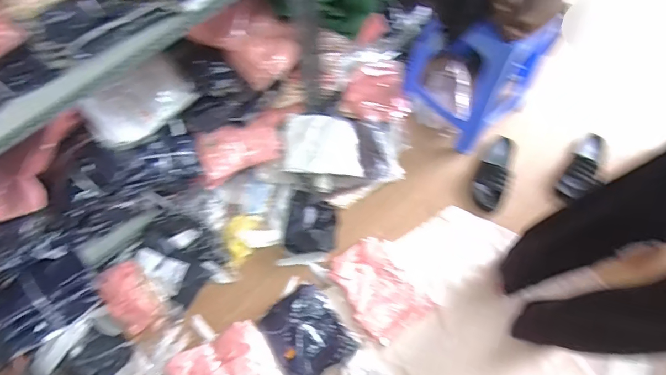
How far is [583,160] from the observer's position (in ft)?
4.86

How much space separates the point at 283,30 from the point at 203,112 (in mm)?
315

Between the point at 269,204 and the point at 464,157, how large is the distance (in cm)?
68.9

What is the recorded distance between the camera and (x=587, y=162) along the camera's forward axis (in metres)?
1.48

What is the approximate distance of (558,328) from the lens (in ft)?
3.34

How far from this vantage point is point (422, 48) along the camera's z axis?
4.718 feet

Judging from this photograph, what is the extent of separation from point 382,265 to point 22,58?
1.01 metres

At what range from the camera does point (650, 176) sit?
0.81 m

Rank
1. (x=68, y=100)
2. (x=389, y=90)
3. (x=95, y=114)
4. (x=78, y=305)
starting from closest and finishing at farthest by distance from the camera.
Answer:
(x=68, y=100)
(x=95, y=114)
(x=78, y=305)
(x=389, y=90)

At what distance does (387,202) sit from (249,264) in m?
0.49

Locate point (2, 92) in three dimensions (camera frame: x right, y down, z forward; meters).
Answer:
(-0.604, -0.174, 0.788)

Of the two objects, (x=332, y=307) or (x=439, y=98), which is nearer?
(x=332, y=307)

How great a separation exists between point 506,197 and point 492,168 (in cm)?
10.7

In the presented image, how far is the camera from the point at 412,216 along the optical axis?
56.72 inches

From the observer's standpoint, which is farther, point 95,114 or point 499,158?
point 499,158

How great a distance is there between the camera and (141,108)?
3.763ft

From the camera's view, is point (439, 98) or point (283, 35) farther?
point (439, 98)

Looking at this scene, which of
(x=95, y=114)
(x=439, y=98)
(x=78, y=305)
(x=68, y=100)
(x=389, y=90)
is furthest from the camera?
(x=389, y=90)

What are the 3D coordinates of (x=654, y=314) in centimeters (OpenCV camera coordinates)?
(59.6, 23.6, 80.1)

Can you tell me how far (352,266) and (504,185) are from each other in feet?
1.85

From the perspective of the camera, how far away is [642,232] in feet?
2.90

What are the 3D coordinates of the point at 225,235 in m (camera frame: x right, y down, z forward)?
(-0.343, 0.153, 1.379)

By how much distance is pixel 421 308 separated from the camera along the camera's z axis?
4.180 ft
